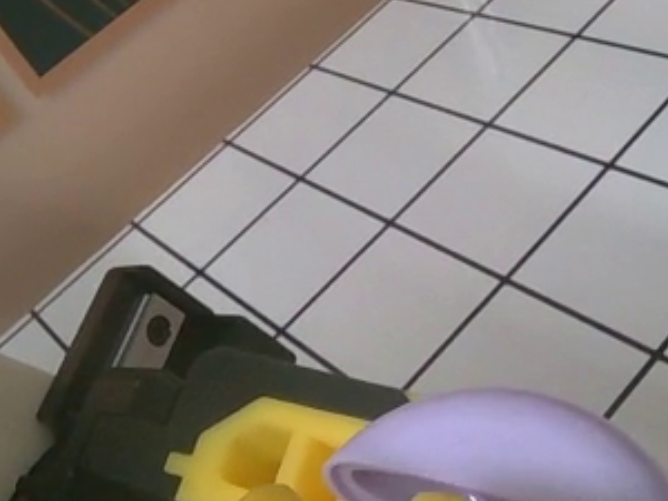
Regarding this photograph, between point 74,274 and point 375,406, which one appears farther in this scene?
point 74,274

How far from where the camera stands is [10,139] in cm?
67.9

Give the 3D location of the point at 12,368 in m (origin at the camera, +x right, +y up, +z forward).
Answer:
(-0.057, -0.021, 0.157)

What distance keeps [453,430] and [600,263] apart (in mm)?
401

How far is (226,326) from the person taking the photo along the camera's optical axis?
0.600 ft

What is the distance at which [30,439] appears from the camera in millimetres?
160

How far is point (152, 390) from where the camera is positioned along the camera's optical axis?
0.147 meters

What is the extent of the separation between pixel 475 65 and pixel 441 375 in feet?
0.897

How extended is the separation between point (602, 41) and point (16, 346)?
0.473 metres

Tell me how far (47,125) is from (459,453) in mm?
649

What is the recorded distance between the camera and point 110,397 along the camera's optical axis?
0.498ft

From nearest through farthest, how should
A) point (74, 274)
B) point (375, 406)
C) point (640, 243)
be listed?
point (375, 406) < point (640, 243) < point (74, 274)

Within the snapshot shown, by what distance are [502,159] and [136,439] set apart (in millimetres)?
459

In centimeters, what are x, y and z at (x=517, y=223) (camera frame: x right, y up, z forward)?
(11.0, 1.6, 52.7)

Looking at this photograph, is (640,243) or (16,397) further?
(640,243)

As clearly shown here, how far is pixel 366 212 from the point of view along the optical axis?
1.933ft

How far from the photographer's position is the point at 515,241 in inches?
20.40

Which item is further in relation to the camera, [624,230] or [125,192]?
[125,192]

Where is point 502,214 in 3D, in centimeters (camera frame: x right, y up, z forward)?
(10.3, 2.2, 53.8)

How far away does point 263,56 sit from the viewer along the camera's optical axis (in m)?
0.785

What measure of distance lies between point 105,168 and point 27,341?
16.4 centimetres

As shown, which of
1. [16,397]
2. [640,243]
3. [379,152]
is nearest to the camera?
[16,397]

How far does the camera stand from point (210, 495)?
134 mm
